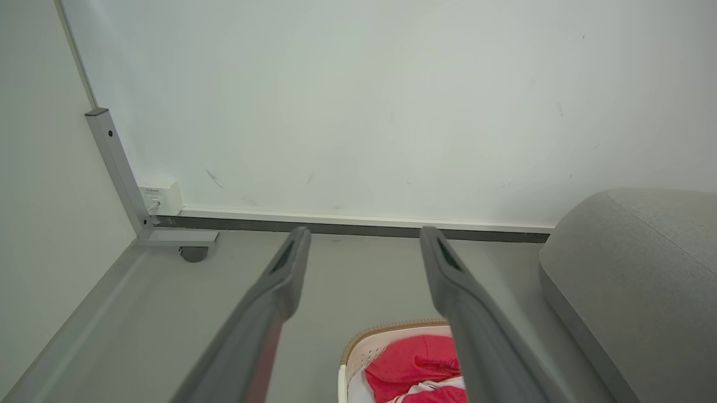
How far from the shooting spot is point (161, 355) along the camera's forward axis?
0.513 meters

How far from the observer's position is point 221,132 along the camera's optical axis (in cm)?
67.3

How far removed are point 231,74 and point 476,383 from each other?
71.5cm

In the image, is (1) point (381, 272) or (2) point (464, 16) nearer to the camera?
(2) point (464, 16)

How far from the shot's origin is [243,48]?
1.887 feet

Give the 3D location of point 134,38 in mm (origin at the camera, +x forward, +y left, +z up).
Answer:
(552, 477, 371)

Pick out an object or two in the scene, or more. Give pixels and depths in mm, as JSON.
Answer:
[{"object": "wall", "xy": [363, 112], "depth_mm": 662}, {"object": "grey metal post", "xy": [115, 162], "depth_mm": 553}, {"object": "small white box", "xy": [159, 197], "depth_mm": 714}]

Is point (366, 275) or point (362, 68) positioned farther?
point (366, 275)

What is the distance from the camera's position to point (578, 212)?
0.586m

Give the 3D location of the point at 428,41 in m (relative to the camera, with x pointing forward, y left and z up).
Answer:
(0.583, -0.148, 0.373)

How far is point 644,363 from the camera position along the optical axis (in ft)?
1.375

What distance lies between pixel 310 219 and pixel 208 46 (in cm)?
48.4

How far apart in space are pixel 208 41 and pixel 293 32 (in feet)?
0.603

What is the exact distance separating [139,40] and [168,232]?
44.0 cm

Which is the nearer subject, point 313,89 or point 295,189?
point 313,89

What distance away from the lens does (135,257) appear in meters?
0.686

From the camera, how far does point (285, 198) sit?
790 mm

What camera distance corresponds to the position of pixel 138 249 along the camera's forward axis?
0.675 metres
